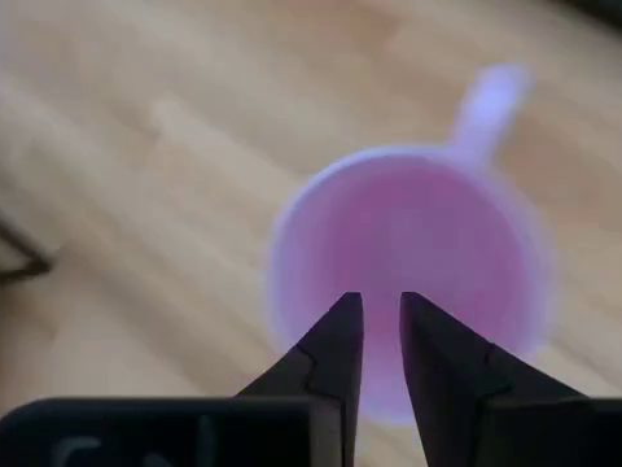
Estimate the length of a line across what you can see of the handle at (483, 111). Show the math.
Real size ≈ 2.6 cm
Edge pixels: (463, 101), (509, 125)
Size in the image = √((509 − 463)² + (125 − 101)²) = 52 px
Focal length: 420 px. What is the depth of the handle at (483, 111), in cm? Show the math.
Distance = focal length × real size ÷ size in the image = 420 × 2.6 ÷ 52 = 21.0 cm
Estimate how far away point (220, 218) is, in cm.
24.9
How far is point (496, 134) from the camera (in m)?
0.207
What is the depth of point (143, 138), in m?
0.259
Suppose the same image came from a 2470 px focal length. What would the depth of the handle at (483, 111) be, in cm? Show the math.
Distance = focal length × real size ÷ size in the image = 2470 × 2.6 ÷ 52 = 123.5 cm
